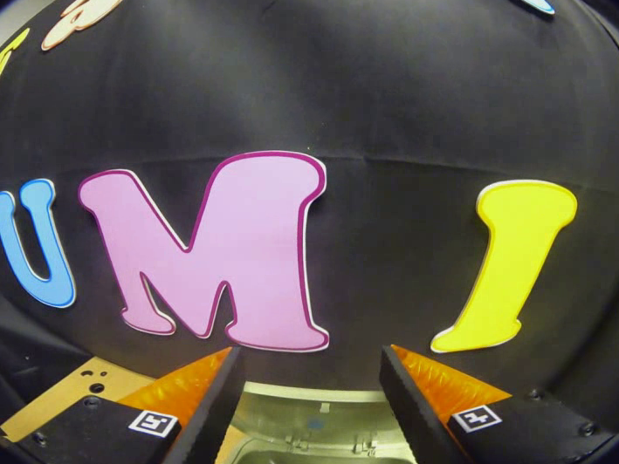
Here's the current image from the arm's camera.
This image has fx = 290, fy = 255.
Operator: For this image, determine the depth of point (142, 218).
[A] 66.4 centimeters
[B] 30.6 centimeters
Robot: [B]
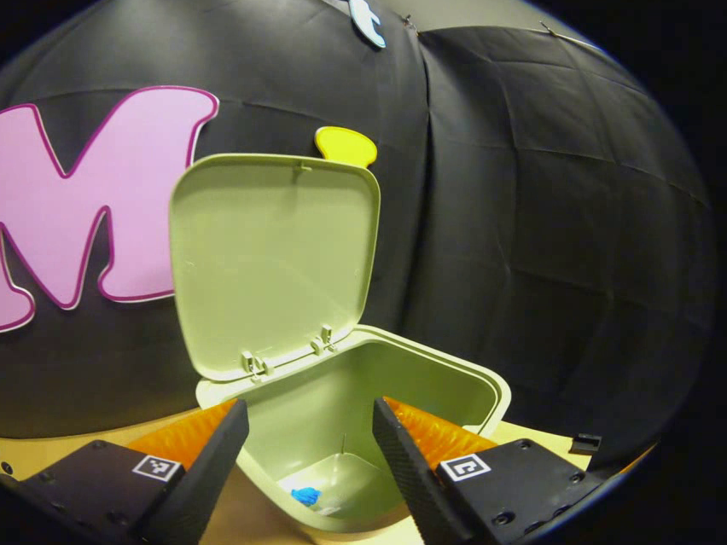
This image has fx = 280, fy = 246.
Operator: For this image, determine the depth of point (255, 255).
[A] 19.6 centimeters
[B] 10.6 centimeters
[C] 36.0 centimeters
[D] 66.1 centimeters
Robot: [A]
